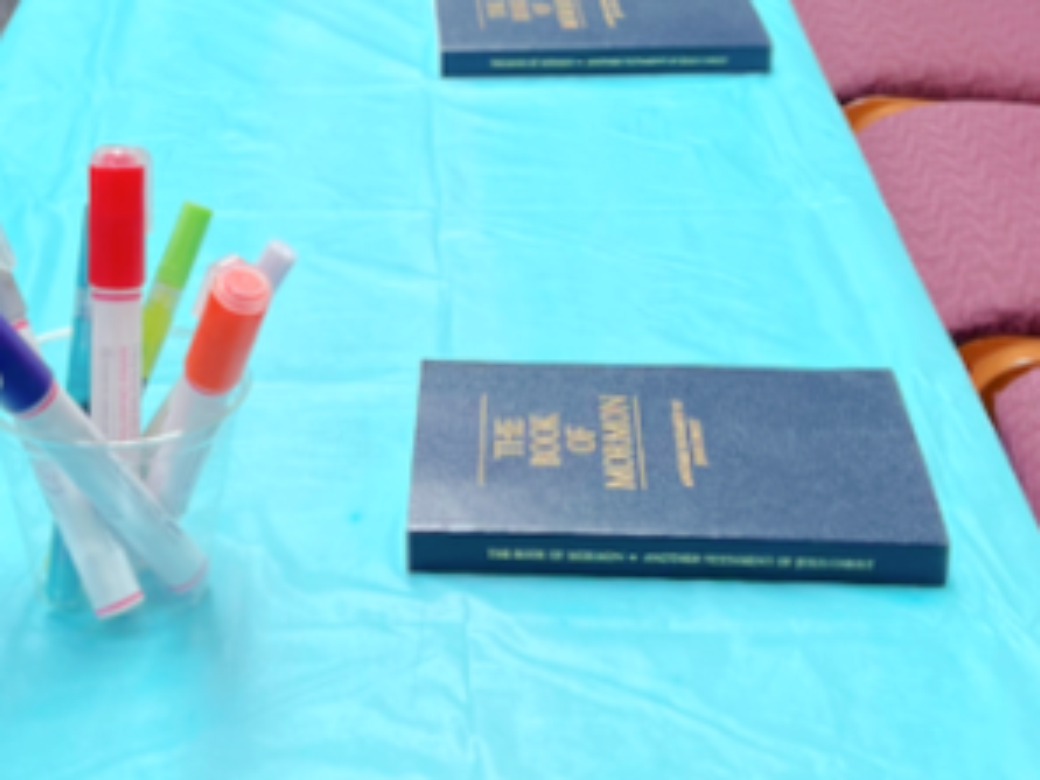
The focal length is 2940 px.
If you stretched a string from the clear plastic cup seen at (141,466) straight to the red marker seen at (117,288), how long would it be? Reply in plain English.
Estimated: 69 mm.
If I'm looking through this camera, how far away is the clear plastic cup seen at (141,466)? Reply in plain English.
That's 1112 mm.
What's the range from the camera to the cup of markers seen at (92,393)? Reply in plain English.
I'd say 1119 mm.
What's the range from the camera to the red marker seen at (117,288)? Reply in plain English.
It's roughly 1102 mm from the lens.
